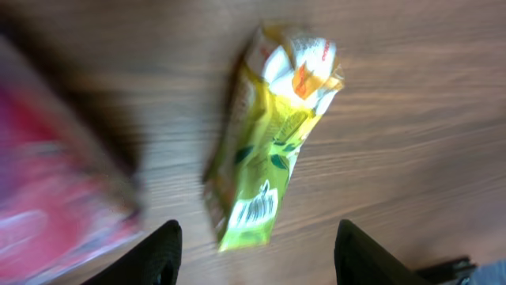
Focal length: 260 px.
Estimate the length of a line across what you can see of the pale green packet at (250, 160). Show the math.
Real size ≈ 12.4 cm
Endpoints: (216, 232), (311, 36)
Apparent size = √((311 − 216)² + (232 − 36)²) = 218 px
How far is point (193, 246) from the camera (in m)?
0.25
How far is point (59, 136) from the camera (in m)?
0.11
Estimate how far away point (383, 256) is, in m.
0.07
